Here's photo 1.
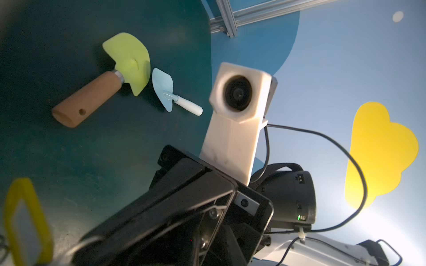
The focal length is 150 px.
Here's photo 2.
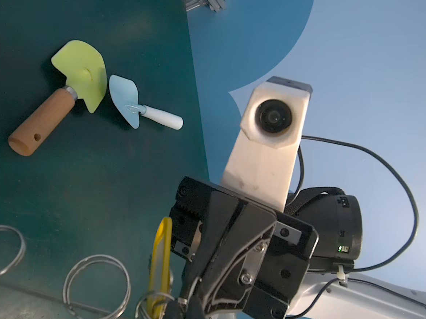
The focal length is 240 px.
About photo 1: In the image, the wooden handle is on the left.
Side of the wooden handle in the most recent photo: left.
